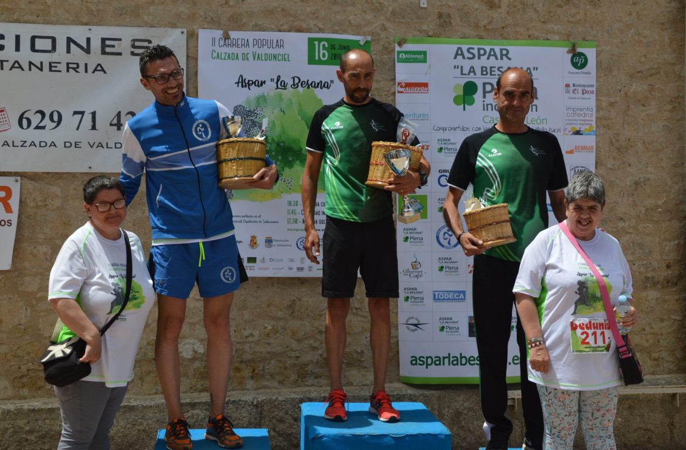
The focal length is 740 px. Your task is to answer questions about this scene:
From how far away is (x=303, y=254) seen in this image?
17.4 ft

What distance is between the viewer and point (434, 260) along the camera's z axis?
542 cm

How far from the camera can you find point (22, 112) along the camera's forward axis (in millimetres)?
5086

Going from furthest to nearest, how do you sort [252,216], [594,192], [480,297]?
[252,216]
[480,297]
[594,192]

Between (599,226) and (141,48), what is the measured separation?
3.66m

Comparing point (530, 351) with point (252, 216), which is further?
point (252, 216)

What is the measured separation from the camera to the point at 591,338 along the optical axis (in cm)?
331

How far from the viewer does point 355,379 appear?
17.8 ft

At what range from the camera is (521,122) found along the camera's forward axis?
13.3 ft

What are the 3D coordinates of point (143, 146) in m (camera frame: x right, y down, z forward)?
(-1.05, -0.41, 3.87)

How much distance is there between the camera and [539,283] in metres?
3.43

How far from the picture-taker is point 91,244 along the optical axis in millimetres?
3408

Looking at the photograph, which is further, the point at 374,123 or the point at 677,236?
the point at 677,236

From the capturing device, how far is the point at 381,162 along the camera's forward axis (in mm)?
3889

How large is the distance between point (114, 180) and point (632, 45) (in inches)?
163

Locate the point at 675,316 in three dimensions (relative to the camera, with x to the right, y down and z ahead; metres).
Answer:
(2.56, 0.71, 5.68)

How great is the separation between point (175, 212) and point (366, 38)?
227 centimetres

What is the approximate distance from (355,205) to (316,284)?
145 centimetres

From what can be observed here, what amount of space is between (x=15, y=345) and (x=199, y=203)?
7.13 feet

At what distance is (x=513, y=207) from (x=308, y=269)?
1872 mm

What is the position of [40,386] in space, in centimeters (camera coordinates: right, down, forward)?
(-211, 113, 513)

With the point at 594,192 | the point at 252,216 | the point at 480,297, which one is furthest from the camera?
the point at 252,216

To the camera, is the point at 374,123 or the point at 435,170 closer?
the point at 374,123
